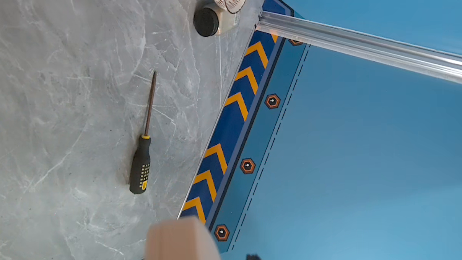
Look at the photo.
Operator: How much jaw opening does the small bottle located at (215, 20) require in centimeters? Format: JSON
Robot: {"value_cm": 6.4}
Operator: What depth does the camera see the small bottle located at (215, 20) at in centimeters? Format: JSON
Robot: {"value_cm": 43.1}
